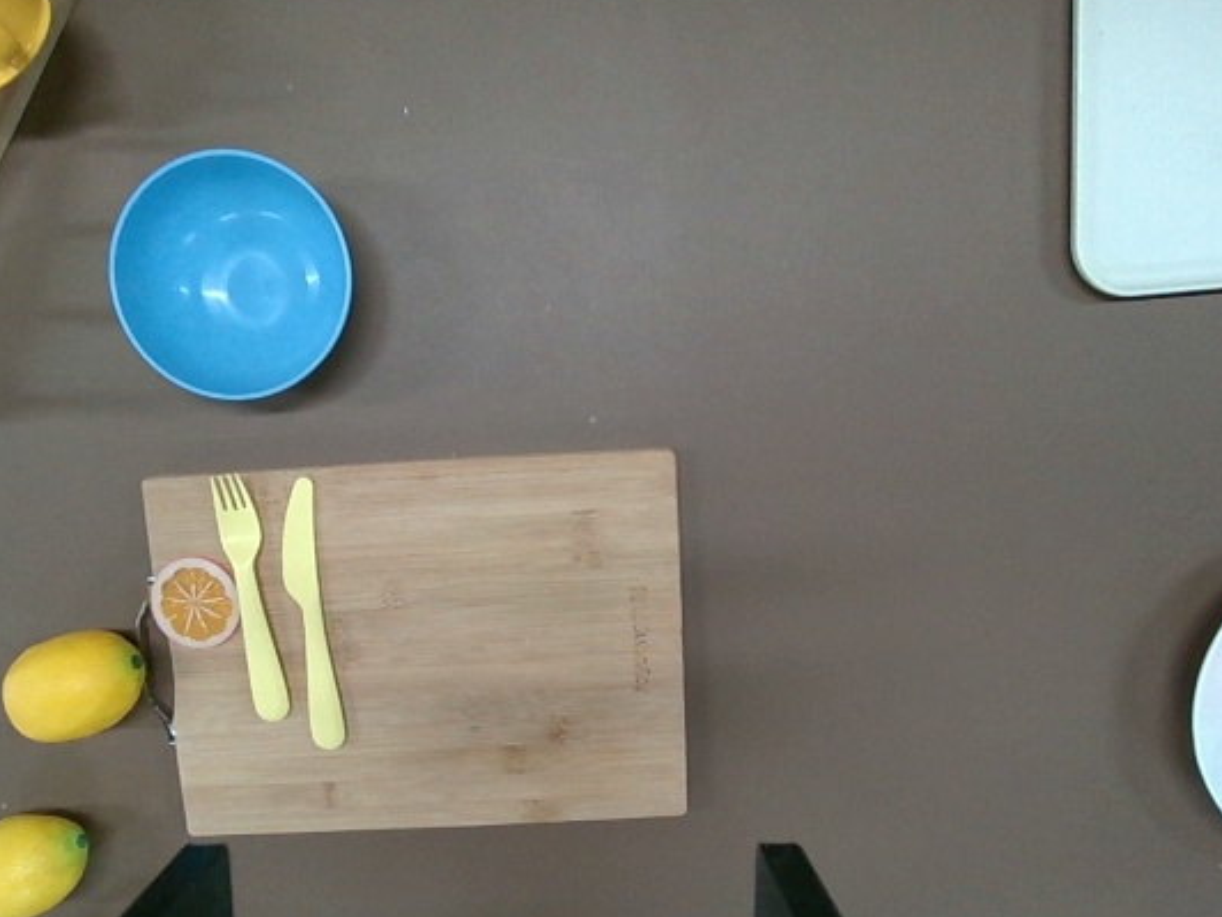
[request] Is the orange at [194, 598]'s width bigger than 0.038 m? True or false?
[reply] true
[request] How much is the width of the cutting board at [501, 591]?
[reply] 0.324 m
[request] Determine the distance from the orange at [194, 598] to the cutting board at [501, 591].
[reply] 0.193 m
